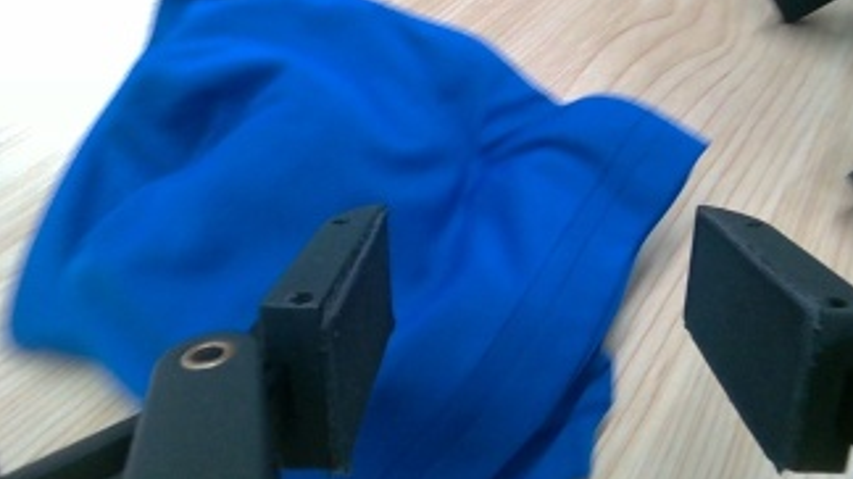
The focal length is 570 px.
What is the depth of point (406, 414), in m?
0.119
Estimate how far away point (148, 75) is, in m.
0.168
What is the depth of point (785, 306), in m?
0.075
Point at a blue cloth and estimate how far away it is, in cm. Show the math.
Position in the image: (309, 106)
Edges: (78, 154), (608, 373)
Apparent size = sqrt((608 - 78)**2 + (373 - 154)**2) = 573 px
Actual size ~ 16.7 cm
Depth = focal length * actual size / apparent size = 570 * 16.7 / 573 = 16.6 cm
